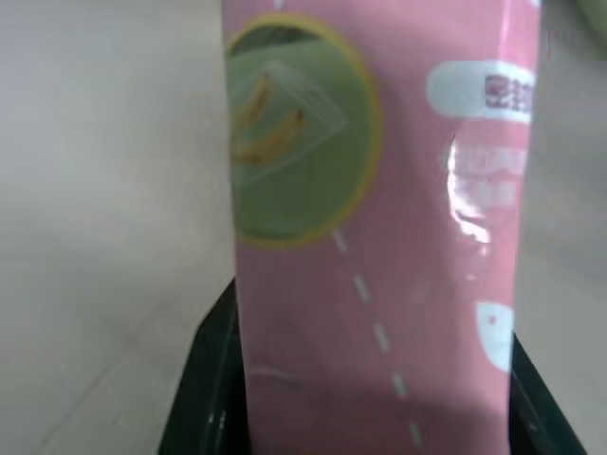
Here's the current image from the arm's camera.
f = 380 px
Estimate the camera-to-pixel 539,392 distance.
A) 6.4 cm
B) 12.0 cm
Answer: A
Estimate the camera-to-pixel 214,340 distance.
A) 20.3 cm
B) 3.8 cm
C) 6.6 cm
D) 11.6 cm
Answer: C
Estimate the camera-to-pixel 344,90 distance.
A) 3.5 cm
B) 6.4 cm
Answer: B
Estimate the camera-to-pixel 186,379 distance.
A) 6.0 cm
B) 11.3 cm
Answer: A
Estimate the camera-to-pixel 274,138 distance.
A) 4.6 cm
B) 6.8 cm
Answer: B
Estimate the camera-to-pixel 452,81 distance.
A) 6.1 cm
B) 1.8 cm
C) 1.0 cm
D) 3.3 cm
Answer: A
